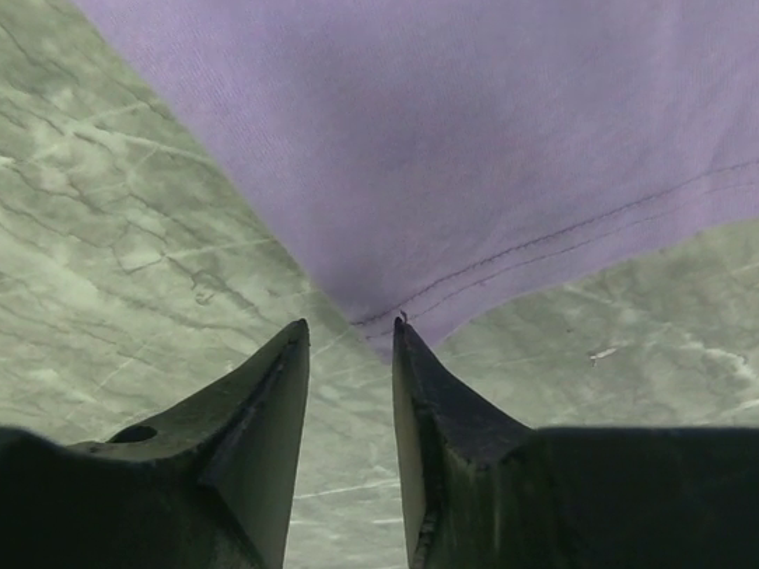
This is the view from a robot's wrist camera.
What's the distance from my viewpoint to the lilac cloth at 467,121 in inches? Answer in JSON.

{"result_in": 4.7}

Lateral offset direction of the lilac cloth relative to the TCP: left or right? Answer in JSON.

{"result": "right"}

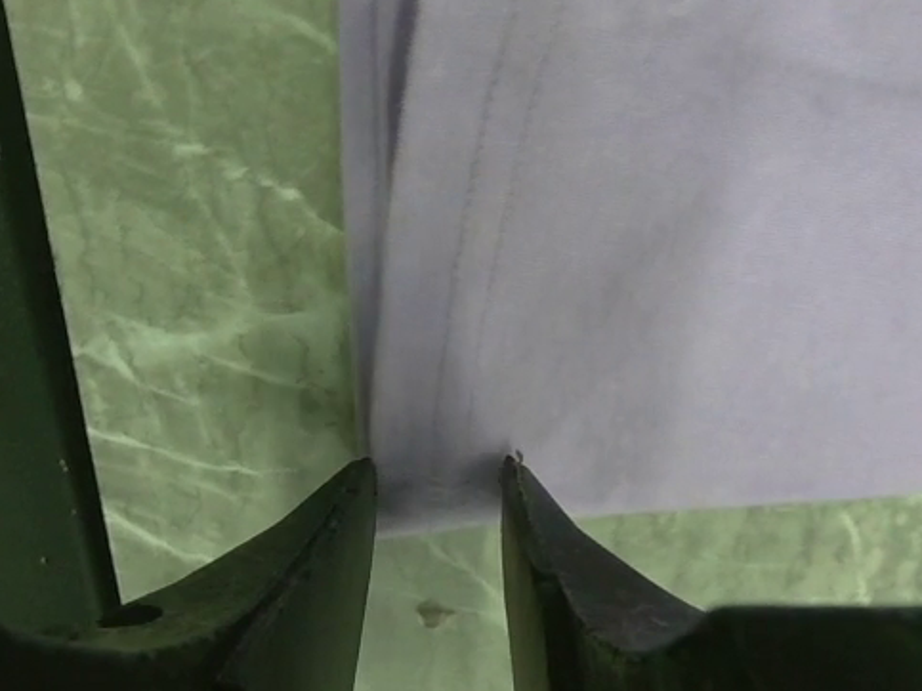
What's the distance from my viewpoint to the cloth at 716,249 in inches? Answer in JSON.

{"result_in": 5.4}

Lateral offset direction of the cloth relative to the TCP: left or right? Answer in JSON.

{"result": "right"}

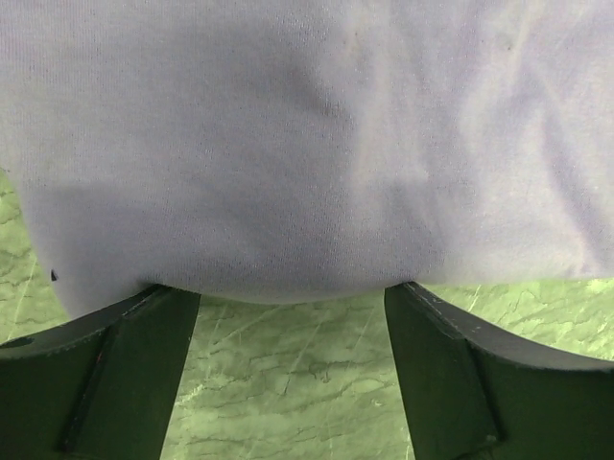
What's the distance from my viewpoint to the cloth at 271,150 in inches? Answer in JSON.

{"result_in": 5.3}

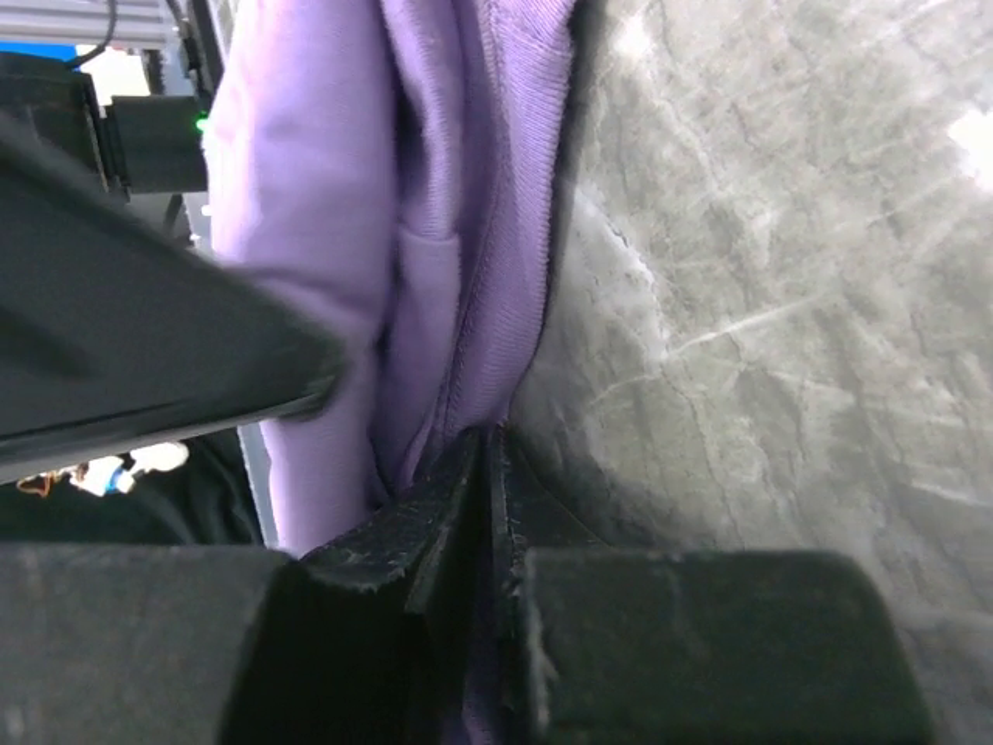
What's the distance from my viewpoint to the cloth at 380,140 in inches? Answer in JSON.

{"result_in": 4.7}

